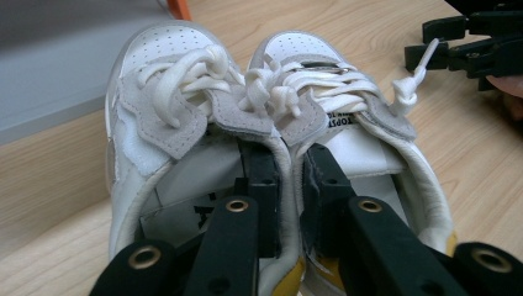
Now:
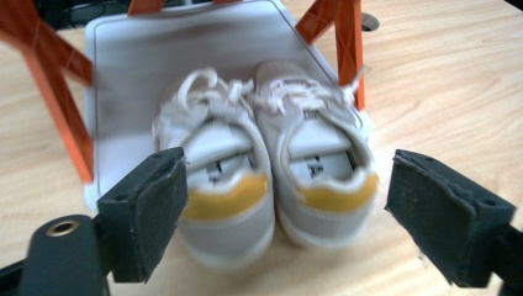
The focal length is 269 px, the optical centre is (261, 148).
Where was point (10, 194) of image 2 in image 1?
out of view
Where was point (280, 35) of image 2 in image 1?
out of view
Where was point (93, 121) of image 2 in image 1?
out of view
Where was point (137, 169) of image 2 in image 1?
on the gripper
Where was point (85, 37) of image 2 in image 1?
out of view
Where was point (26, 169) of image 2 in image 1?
out of view
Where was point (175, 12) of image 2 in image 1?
out of view
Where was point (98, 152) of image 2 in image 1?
out of view
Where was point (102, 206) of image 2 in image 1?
on the gripper
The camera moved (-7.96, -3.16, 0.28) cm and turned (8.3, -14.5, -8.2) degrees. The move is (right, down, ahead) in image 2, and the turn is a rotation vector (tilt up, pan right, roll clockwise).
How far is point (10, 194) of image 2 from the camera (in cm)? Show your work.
Match in image 1: out of view, so can't triangulate
Depth by eye: about 20.4 cm
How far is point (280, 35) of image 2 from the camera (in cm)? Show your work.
Match in image 1: out of view, so can't triangulate
Depth by eye: about 32.0 cm
